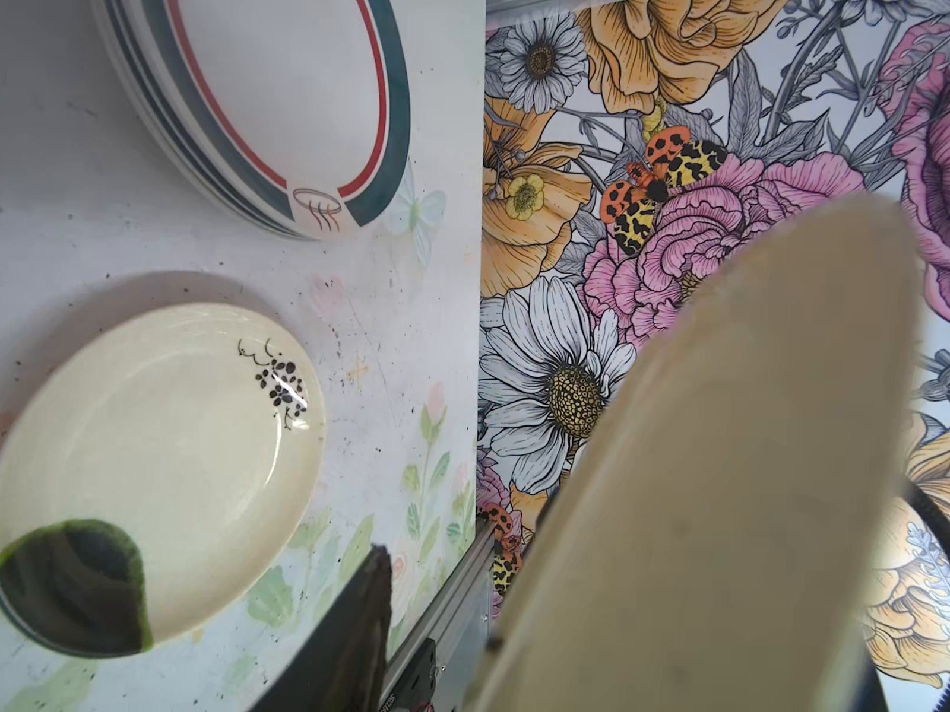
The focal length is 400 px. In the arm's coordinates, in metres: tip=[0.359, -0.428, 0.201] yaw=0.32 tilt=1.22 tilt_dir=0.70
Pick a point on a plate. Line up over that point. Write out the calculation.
Plate: at (155, 470)
Where the gripper would land: (55, 461)
Gap right in the image ≈ 0.034 m
Gap up in the image ≈ -0.016 m
Image right, in the arm's axes = (cos(yaw), sin(yaw)) = (cos(0.32), sin(0.32)) = (0.949, 0.315)
Image up, in the arm's axes = (-sin(yaw), cos(yaw)) = (-0.315, 0.949)
Move = gap right × image right + gap up × image up = 0.034 × (0.949, 0.315) + (-0.016) × (-0.315, 0.949) = (0.037, -0.004) m
Target = tip + move = (0.359, -0.428) + (0.037, -0.004) = (0.396, -0.432) m
Length of the move = √(0.037² + (-0.004)²) = 0.037 m
Already lined up (within 0.02 m)? 0.037 ≥ 0.02, so no
